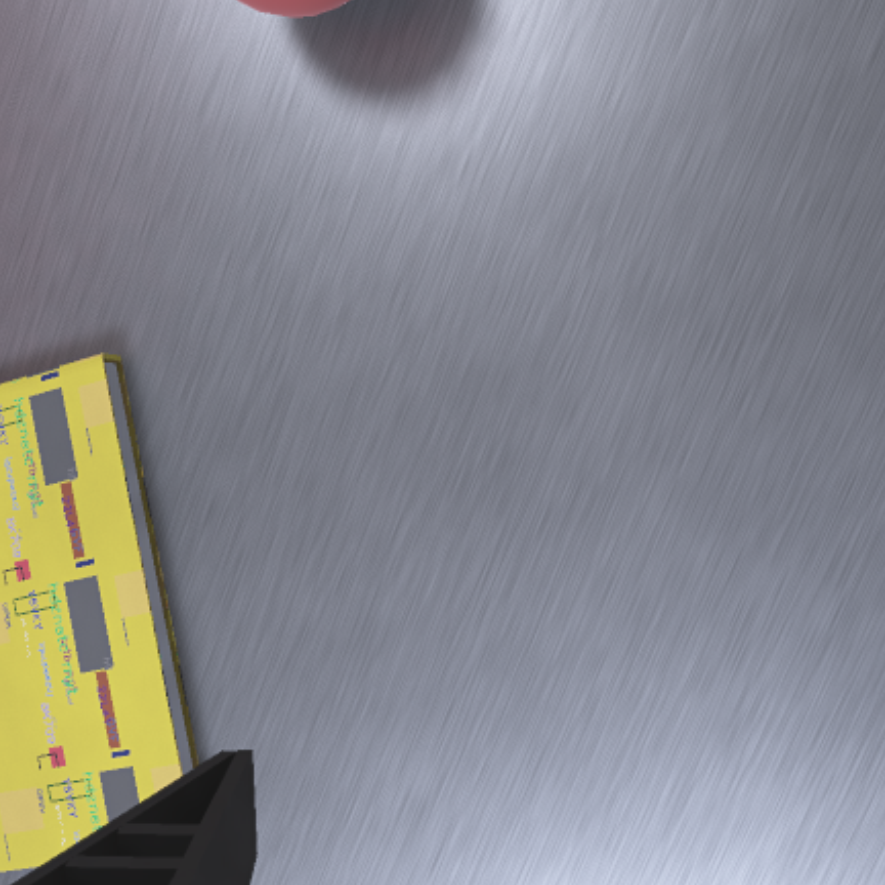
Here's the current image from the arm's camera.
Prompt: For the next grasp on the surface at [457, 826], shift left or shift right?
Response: Left

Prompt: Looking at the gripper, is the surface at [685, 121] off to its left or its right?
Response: Right

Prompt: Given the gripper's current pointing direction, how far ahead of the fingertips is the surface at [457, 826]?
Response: 10 in

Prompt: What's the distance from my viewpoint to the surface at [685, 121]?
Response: 15 in

